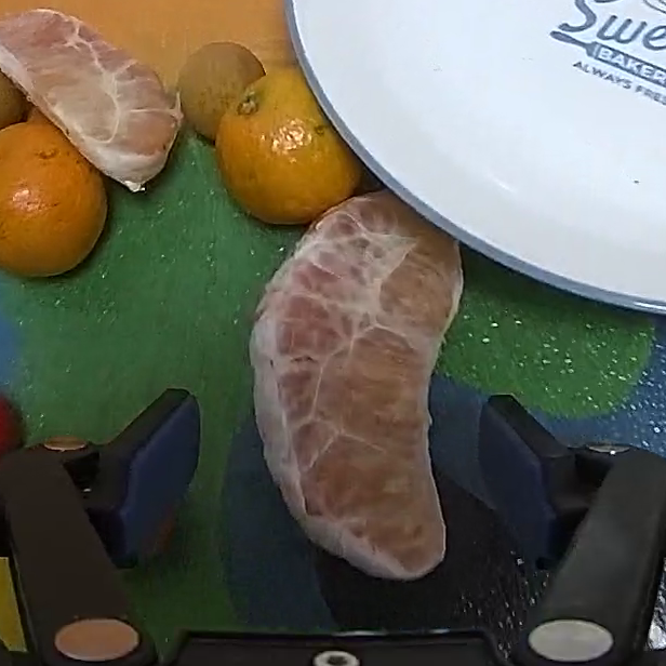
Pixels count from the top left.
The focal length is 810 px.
- Could a hand that only just wraps around the white plate at 622,15 manage to wrap around the peeled pomelo segment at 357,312?
- yes
- Claim one: the peeled pomelo segment is bigger than the white plate at 622,15. Claim two: the white plate at 622,15 is bigger than the peeled pomelo segment. Which claim is true, claim one or claim two?
- claim two
